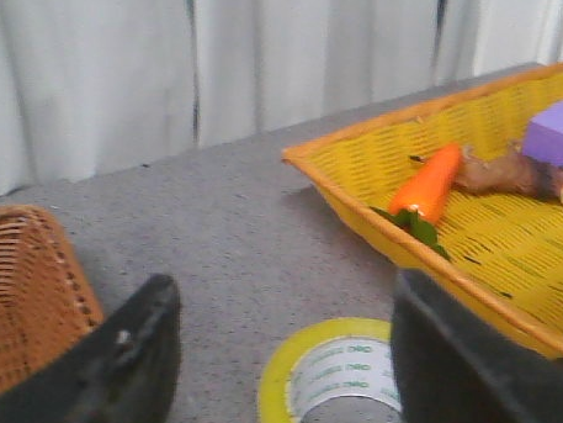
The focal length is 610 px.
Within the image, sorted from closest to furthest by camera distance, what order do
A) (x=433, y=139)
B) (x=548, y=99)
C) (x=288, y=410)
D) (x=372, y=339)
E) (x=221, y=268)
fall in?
(x=288, y=410) → (x=372, y=339) → (x=221, y=268) → (x=433, y=139) → (x=548, y=99)

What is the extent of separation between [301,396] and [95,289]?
193 mm

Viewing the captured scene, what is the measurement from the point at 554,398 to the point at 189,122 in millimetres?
585

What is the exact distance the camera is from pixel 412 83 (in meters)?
0.793

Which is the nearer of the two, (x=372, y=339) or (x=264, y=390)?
(x=264, y=390)

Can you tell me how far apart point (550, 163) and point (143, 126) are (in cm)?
38.8

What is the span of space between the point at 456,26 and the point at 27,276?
602 mm

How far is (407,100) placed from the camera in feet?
2.553

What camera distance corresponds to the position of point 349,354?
375 millimetres

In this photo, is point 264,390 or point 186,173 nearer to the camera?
point 264,390

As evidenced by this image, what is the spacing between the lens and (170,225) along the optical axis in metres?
0.542

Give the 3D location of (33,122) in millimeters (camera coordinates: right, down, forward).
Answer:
(-235, -85, 576)

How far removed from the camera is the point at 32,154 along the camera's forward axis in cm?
58.9

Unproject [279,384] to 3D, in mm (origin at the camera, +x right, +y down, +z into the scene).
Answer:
(-1, 94, 340)

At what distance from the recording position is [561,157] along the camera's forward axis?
549 millimetres

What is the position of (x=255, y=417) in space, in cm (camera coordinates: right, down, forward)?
(-1.6, 12.4, 38.0)

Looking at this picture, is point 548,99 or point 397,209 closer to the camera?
point 397,209

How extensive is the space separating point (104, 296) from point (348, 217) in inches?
7.77

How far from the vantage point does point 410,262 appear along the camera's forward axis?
43.0 cm

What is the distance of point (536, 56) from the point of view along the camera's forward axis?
34.85 inches

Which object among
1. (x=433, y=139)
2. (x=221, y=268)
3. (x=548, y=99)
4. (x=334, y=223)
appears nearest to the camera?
(x=221, y=268)

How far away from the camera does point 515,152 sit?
22.55 inches

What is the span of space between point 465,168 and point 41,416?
1.740ft
